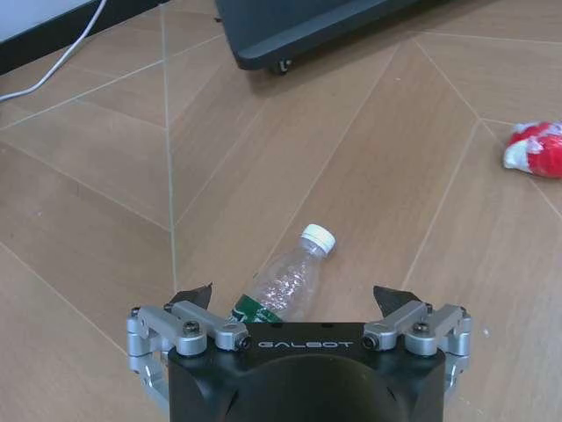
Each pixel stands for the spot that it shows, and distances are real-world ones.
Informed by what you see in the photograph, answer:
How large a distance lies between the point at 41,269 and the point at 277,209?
1.128ft

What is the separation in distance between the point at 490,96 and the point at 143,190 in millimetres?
470

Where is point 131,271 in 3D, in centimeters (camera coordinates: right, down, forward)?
(-18.3, 7.3, 43.0)

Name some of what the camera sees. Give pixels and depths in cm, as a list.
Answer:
- bottle [285,281]: 32.1 cm

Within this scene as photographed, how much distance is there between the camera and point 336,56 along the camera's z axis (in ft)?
1.713

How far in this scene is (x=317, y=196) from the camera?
40.9cm

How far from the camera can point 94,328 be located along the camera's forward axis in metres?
0.404

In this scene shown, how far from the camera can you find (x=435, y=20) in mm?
499

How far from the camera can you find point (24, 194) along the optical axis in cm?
57.2

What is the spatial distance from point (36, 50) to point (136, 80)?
36.6cm

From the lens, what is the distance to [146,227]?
1.510ft

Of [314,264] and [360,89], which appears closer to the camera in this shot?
[314,264]

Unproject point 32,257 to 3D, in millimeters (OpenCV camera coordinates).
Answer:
(-352, 63, 492)

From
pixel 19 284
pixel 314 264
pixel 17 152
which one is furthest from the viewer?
pixel 17 152

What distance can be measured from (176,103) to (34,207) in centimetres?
28.2

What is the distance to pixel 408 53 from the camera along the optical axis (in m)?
0.482

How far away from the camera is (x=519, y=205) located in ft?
1.103

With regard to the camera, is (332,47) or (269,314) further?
(332,47)
